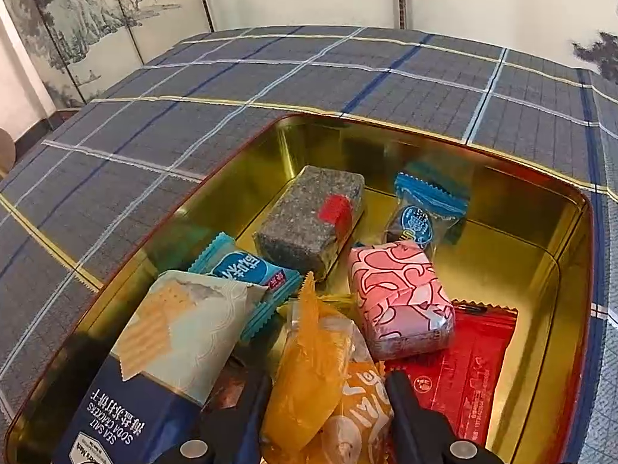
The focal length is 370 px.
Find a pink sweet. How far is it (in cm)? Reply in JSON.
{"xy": [405, 304], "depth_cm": 12.9}
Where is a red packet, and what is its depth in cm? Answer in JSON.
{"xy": [454, 382], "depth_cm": 13.3}
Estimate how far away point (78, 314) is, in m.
0.197
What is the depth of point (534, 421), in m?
0.121
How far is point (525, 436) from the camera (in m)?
0.124
